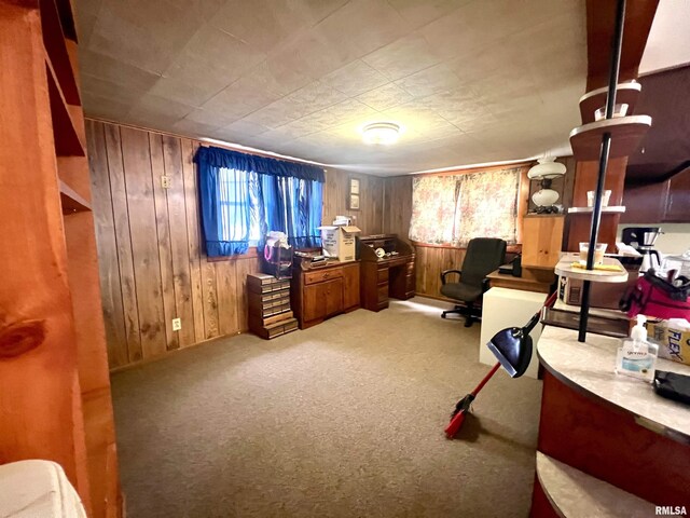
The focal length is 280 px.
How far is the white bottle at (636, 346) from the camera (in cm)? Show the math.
Opposite edges: (644, 316), (632, 377)
Physical size ~ 18.6 cm
Size in the image = sqrt((644 - 632)**2 + (377 - 316)**2) = 62 px
Distance = focal length * physical size / size in the image = 280 * 18.6 / 62 = 84.0 cm
